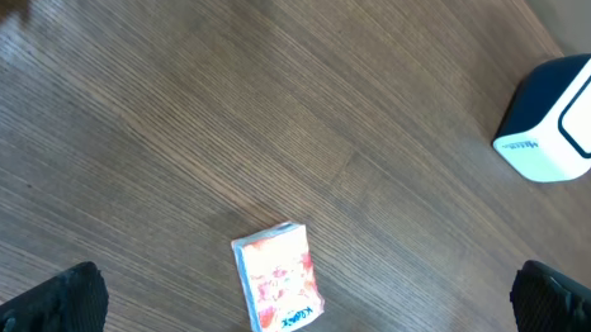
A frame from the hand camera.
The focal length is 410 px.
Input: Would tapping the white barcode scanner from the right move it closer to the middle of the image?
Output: yes
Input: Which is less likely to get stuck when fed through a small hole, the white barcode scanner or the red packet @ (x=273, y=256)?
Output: the red packet
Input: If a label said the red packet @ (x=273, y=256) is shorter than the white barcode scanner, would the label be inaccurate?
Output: no
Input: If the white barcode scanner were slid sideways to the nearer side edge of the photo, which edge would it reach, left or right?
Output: right
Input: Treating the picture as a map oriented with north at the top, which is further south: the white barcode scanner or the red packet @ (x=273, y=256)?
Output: the red packet
